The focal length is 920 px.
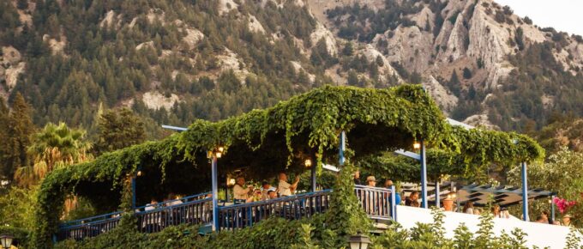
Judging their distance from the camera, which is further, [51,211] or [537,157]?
[51,211]

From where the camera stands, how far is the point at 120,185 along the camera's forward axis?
98.0ft

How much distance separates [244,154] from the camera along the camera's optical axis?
24281 mm

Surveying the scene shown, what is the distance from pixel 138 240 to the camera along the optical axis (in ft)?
76.8

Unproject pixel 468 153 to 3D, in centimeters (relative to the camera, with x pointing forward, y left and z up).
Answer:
(2242, -432, -70)

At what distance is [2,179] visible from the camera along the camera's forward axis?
60875 mm

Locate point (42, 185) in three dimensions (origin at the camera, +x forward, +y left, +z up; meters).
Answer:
(27.95, 7.58, -1.87)

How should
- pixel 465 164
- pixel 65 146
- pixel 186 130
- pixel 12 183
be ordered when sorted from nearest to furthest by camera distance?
pixel 186 130 < pixel 465 164 < pixel 65 146 < pixel 12 183

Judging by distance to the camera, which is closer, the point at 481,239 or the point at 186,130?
the point at 481,239

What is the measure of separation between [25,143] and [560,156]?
114 ft

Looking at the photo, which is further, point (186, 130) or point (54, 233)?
point (54, 233)

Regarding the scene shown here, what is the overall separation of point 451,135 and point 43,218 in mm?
13796

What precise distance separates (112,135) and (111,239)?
38.5m

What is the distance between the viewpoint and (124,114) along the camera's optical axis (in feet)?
210

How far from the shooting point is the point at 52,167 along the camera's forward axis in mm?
43344

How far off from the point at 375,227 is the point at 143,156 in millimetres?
7844

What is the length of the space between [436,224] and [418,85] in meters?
3.13

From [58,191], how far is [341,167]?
13.2 metres

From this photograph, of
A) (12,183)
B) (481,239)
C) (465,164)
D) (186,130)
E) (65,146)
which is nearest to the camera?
(481,239)

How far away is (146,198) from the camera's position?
98.1 ft

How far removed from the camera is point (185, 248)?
21.3 m

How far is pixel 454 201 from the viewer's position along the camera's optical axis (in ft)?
107

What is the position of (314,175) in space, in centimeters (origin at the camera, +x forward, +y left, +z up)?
(2341, -58, -130)
